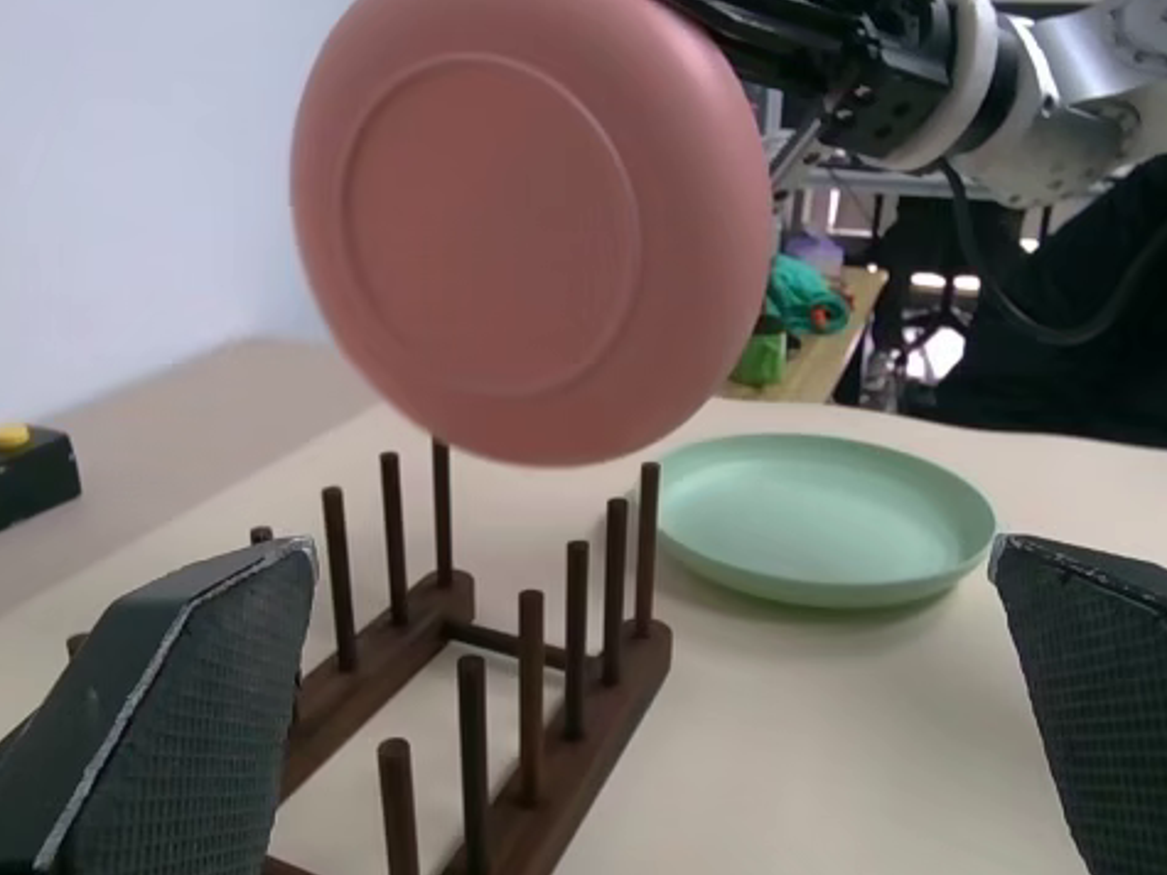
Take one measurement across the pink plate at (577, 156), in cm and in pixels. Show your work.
Physical span ≈ 14.2 cm
Opposite edges: (361, 367), (701, 36)
Apparent span = √((701 - 361)² + (367 - 36)²) = 475 px
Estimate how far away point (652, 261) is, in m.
0.258
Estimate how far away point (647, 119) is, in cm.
24.5
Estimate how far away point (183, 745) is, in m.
0.070
